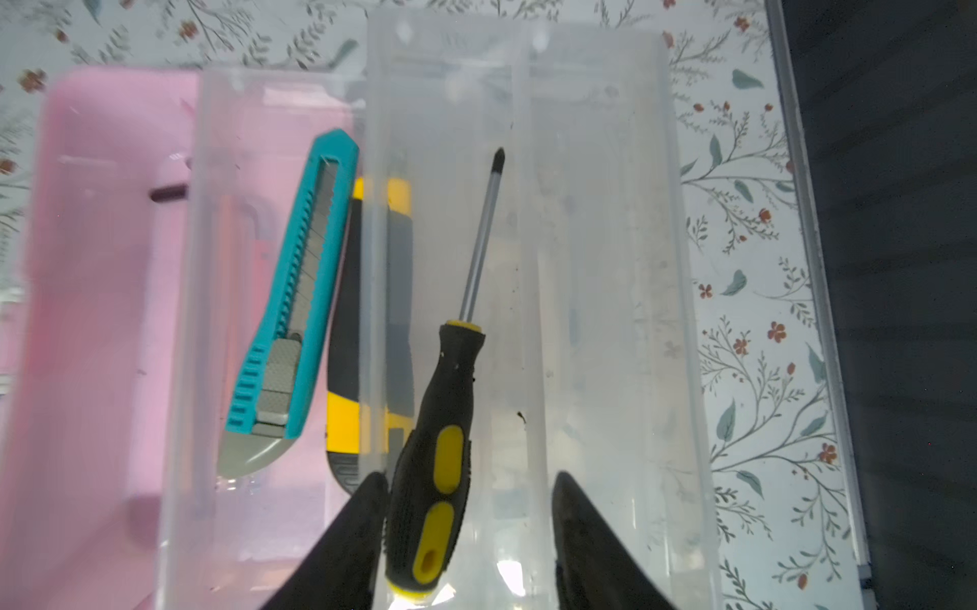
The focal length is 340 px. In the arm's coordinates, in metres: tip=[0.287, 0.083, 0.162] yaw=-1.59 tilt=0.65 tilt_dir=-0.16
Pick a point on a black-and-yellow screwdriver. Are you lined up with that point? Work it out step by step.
Black-and-yellow screwdriver: at (450, 417)
Where the gripper would land if it went straight down: (460, 468)
Error right in the image: about -0.003 m
Error up in the image: about 0.016 m
Image right, in the arm's axes = (cos(yaw), sin(yaw)) = (cos(-1.59), sin(-1.59)) = (-0.019, -1.000)
Image up, in the arm's axes = (-sin(yaw), cos(yaw)) = (1.000, -0.019)
Move = error right * image right + error up * image up = -0.003 * (-0.019, -1.000) + 0.016 * (1.000, -0.019) = (0.016, 0.003) m
Goal = tip + move = (0.287, 0.083) + (0.016, 0.003) = (0.303, 0.086) m
Distance to move = sqrt(0.016^2 + 0.003^2) = 0.016 m
Lined up (within 0.02 m)? 0.016 < 0.02, so yes
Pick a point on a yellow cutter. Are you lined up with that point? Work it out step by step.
Yellow cutter: at (346, 316)
Where the gripper would land if it went straight down: (460, 468)
Error right in the image: about -0.049 m
Error up in the image: about 0.053 m
Image right, in the arm's axes = (cos(yaw), sin(yaw)) = (cos(-1.59), sin(-1.59)) = (-0.019, -1.000)
Image up, in the arm's axes = (-sin(yaw), cos(yaw)) = (1.000, -0.019)
Move = error right * image right + error up * image up = -0.049 * (-0.019, -1.000) + 0.053 * (1.000, -0.019) = (0.054, 0.048) m
Goal = tip + move = (0.287, 0.083) + (0.054, 0.048) = (0.341, 0.131) m
Distance to move = sqrt(0.054^2 + 0.048^2) = 0.072 m
Lined up (within 0.02 m)? 0.072 >= 0.02, so no
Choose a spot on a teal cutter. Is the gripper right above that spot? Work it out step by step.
Teal cutter: at (295, 285)
Where the gripper would land if it went straight down: (460, 468)
Error right in the image: about -0.074 m
Error up in the image: about 0.068 m
Image right, in the arm's axes = (cos(yaw), sin(yaw)) = (cos(-1.59), sin(-1.59)) = (-0.019, -1.000)
Image up, in the arm's axes = (-sin(yaw), cos(yaw)) = (1.000, -0.019)
Move = error right * image right + error up * image up = -0.074 * (-0.019, -1.000) + 0.068 * (1.000, -0.019) = (0.069, 0.073) m
Goal = tip + move = (0.287, 0.083) + (0.069, 0.073) = (0.356, 0.156) m
Distance to move = sqrt(0.069^2 + 0.073^2) = 0.100 m
Lined up (within 0.02 m)? 0.100 >= 0.02, so no
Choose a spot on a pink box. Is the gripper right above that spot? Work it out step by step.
Pink box: at (94, 316)
Where the gripper would land if it went straight down: (460, 468)
Error right in the image: about -0.200 m
Error up in the image: about 0.058 m
Image right, in the arm's axes = (cos(yaw), sin(yaw)) = (cos(-1.59), sin(-1.59)) = (-0.019, -1.000)
Image up, in the arm's axes = (-sin(yaw), cos(yaw)) = (1.000, -0.019)
Move = error right * image right + error up * image up = -0.200 * (-0.019, -1.000) + 0.058 * (1.000, -0.019) = (0.062, 0.199) m
Goal = tip + move = (0.287, 0.083) + (0.062, 0.199) = (0.349, 0.282) m
Distance to move = sqrt(0.062^2 + 0.199^2) = 0.208 m
Lined up (within 0.02 m)? 0.208 >= 0.02, so no
